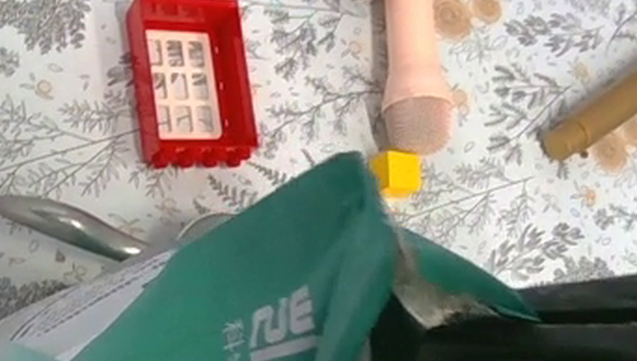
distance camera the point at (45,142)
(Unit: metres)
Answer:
0.469 metres
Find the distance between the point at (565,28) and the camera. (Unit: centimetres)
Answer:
70.7 centimetres
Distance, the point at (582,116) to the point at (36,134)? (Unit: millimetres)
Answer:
418 millimetres
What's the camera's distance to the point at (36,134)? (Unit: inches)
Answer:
18.4 inches
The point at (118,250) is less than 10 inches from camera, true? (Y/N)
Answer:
N
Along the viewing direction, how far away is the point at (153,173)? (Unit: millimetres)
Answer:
495 millimetres
